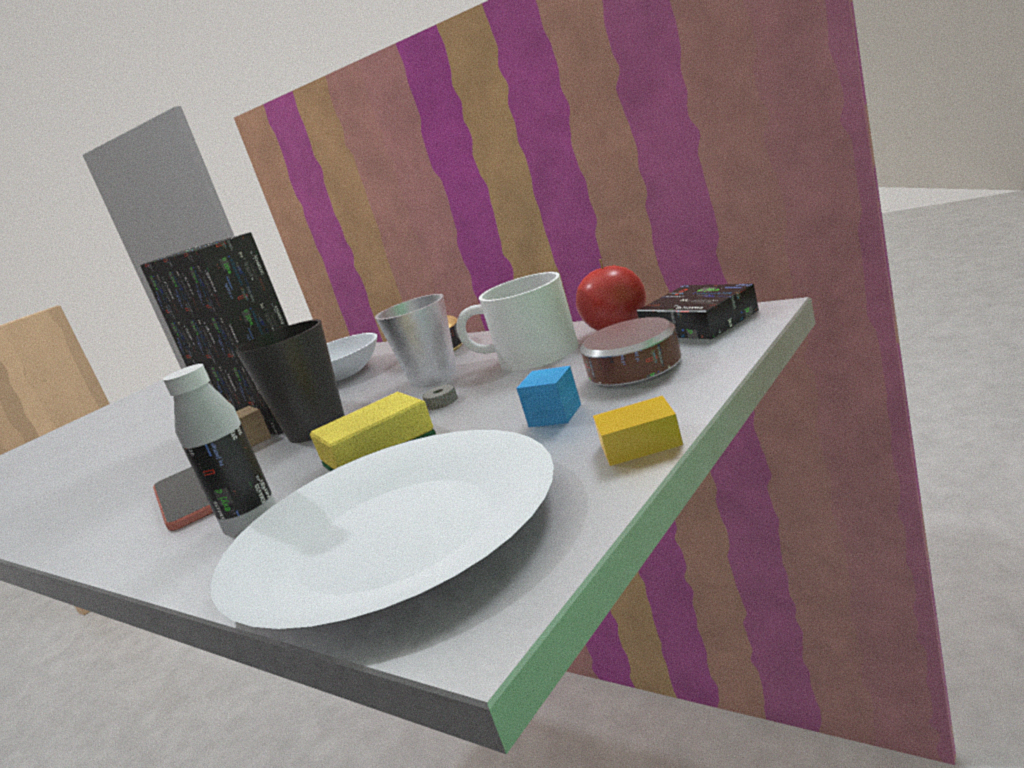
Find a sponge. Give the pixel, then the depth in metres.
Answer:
[372, 430], 0.633 metres

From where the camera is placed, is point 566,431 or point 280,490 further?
point 280,490

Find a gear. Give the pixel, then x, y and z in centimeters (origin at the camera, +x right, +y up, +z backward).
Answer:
[440,397], at (-6.9, -1.3, -72.9)

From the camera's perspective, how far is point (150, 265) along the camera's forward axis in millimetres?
840

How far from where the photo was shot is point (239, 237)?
0.770 meters

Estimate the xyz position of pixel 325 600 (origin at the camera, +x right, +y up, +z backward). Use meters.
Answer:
(-0.109, -0.127, -0.440)

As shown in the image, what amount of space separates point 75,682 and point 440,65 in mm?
2080

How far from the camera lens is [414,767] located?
1.509 m

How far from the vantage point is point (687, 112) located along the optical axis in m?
0.985

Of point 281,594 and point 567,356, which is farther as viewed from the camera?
point 567,356

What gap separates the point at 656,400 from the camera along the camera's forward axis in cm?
53.1

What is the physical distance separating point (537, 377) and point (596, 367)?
2.31 inches

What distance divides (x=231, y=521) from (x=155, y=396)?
0.725 m

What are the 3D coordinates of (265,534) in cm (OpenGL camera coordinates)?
(-17.5, -10.7, -53.4)

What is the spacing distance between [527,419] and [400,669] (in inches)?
10.90

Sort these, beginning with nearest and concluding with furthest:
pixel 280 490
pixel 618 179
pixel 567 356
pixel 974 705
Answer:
1. pixel 280 490
2. pixel 567 356
3. pixel 618 179
4. pixel 974 705

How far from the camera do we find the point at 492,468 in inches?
21.23

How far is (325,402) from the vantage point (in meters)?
0.753

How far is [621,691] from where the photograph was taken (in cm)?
153.7
